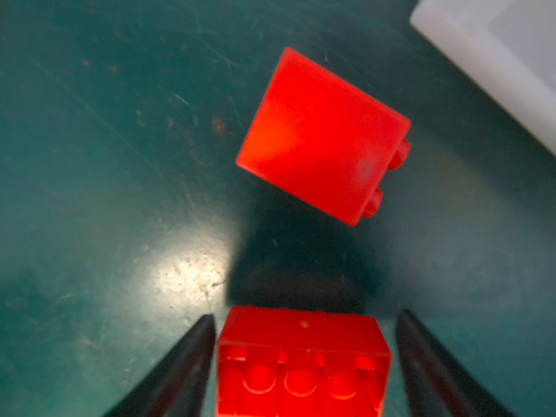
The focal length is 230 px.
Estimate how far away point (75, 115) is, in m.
0.09
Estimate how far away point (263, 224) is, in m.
0.10
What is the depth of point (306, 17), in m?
0.09
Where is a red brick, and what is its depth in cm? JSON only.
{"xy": [304, 364], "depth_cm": 8.3}
